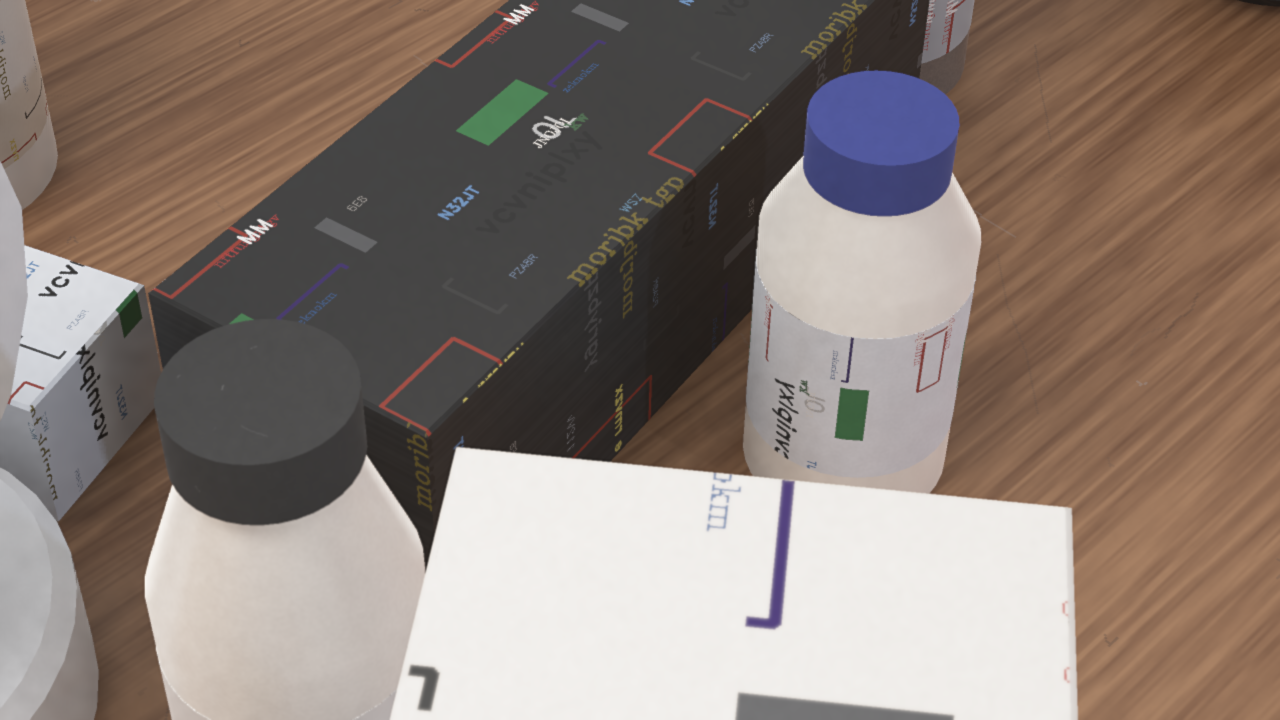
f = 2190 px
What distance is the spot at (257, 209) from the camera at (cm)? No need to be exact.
about 46 centimeters
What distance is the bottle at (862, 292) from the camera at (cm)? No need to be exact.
about 44 centimeters
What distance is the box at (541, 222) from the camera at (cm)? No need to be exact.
about 46 centimeters
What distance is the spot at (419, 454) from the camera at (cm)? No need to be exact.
about 42 centimeters
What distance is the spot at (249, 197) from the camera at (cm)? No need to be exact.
about 56 centimeters
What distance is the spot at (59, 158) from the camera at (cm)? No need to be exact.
about 57 centimeters
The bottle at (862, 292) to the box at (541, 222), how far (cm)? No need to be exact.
about 7 centimeters
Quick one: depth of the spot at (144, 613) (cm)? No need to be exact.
about 46 centimeters
